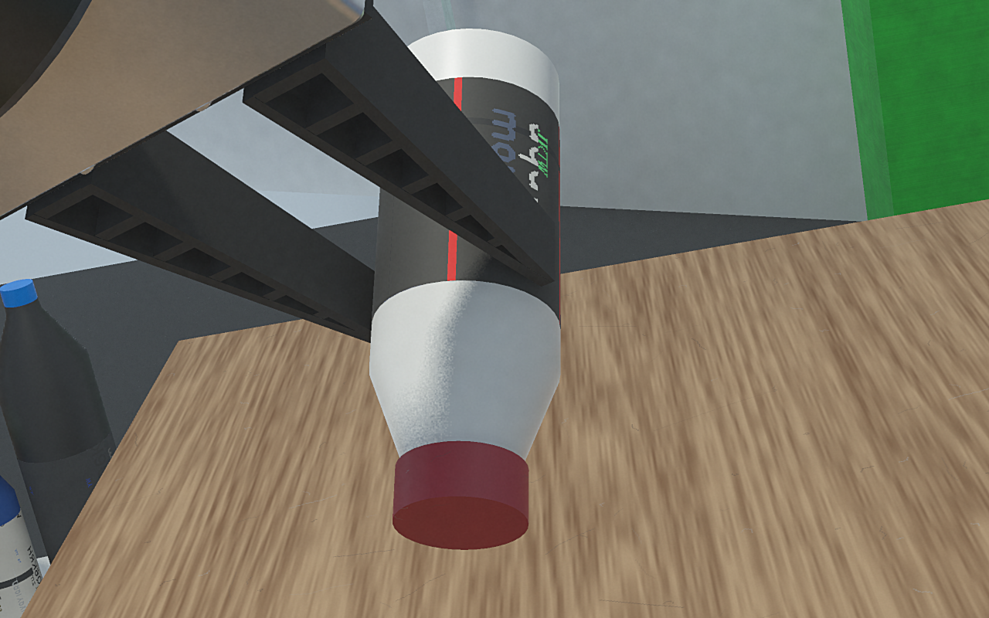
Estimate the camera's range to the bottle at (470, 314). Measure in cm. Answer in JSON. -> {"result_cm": 36.6}
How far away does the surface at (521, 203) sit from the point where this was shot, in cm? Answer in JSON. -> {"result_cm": 37.0}
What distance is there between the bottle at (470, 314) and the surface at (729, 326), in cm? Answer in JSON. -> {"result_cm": 63.5}
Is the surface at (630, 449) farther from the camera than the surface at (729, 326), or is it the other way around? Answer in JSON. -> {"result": "surface at (729, 326)"}
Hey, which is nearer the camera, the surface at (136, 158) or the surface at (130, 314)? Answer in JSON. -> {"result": "surface at (136, 158)"}
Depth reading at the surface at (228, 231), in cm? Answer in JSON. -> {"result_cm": 36.7}
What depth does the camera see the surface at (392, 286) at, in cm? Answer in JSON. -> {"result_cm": 37.8}
